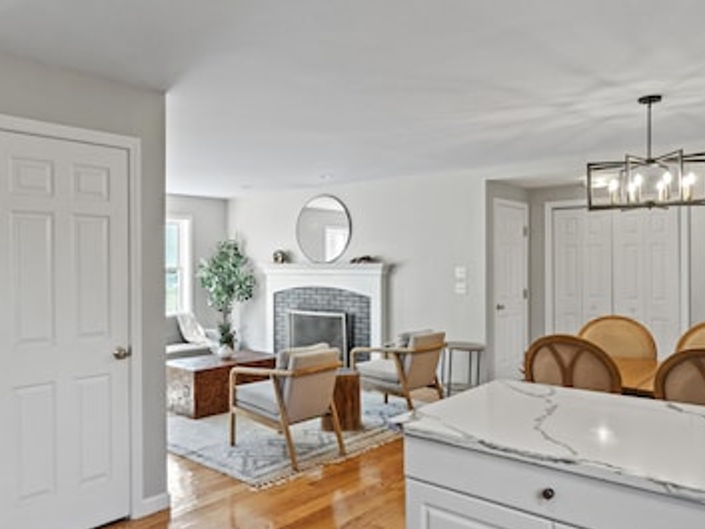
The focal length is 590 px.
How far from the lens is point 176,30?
2.43m

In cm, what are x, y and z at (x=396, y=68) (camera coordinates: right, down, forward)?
(20, -101, 313)

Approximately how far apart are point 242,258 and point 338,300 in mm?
1490

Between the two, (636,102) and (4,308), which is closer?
(4,308)

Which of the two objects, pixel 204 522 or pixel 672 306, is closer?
pixel 204 522

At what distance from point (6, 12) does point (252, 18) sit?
97 centimetres

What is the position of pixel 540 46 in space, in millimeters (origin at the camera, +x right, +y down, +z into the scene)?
(837, -1003, 2917)

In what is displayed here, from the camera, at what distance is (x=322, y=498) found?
3496mm

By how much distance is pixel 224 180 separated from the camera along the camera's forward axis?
6.64 meters

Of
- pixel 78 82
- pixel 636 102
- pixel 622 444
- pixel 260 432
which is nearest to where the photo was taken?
pixel 622 444

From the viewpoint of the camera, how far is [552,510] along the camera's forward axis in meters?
1.66

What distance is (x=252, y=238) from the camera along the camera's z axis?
801cm

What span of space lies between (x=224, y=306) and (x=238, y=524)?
15.8 ft

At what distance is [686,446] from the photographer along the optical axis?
180 cm

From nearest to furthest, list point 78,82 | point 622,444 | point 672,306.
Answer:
1. point 622,444
2. point 78,82
3. point 672,306

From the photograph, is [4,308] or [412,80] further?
[412,80]

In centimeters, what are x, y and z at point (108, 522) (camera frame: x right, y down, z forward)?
(-128, 136, 294)

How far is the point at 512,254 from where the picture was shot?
655cm

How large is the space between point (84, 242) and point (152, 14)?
1.20m

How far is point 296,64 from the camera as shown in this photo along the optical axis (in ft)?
9.76

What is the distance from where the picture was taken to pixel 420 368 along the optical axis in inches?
204

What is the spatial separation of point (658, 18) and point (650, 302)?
3.99 meters

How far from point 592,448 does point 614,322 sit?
10.2 ft
